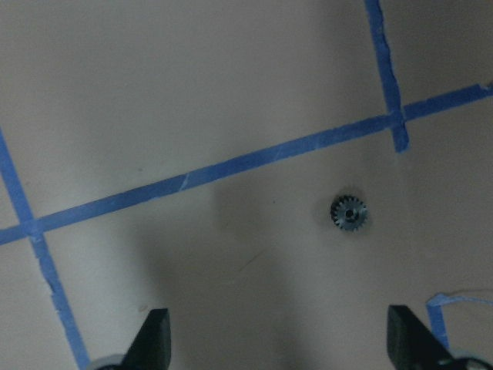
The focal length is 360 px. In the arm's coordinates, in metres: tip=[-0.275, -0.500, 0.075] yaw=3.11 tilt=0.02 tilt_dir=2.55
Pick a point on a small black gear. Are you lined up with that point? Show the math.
Small black gear: pixel (348, 210)
Spot straight below the gripper: (266, 258)
Error right in the image ≈ 0.054 m
Error up in the image ≈ 0.032 m
Image right, in the arm's axes = (cos(yaw), sin(yaw)) = (cos(3.11), sin(3.11)) = (-1.000, 0.032)
Image up, in the arm's axes = (-sin(yaw), cos(yaw)) = (-0.032, -1.000)
Move = error right × image right + error up × image up = 0.054 × (-1.000, 0.032) + 0.032 × (-0.032, -1.000) = (-0.055, -0.030) m
New position = tip + move = (-0.275, -0.500) + (-0.055, -0.030) = (-0.330, -0.530) m
Length of the move = √((-0.055)² + (-0.030)²) = 0.063 m
Lined up (within 0.02 m)? 0.063 ≥ 0.02, so no
